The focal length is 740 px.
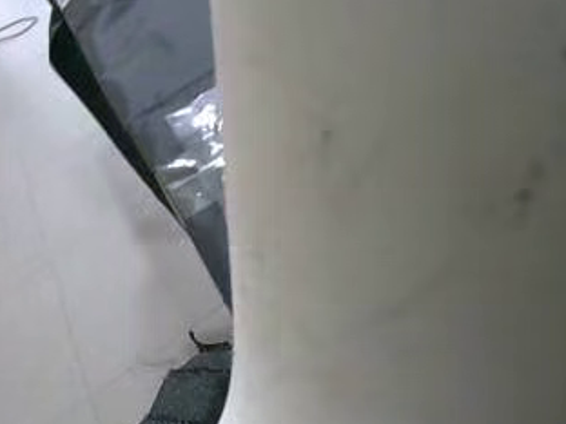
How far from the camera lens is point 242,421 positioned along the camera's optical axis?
66 mm

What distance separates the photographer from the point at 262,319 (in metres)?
0.064

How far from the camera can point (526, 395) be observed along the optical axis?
0.170 ft

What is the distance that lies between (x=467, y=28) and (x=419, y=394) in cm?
2.6

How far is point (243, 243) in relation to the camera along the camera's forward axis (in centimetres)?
6.5

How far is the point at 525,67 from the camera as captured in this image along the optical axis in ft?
0.159

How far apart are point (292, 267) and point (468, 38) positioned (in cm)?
2.2

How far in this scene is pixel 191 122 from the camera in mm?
388

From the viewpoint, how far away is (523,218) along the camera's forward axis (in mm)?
50

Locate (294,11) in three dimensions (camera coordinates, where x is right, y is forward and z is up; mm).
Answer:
(1, 55, 14)

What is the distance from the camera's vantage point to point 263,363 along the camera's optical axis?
0.064 m

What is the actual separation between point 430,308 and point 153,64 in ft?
1.426

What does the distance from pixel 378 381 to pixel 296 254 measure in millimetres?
12

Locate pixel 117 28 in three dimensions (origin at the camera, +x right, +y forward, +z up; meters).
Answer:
(-0.111, 0.551, 0.126)

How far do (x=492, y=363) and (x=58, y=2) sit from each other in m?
0.683

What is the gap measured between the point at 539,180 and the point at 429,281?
1.1 cm

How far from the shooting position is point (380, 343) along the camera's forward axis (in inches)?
2.18

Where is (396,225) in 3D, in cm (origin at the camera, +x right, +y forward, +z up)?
(0.8, 5.3, -0.1)
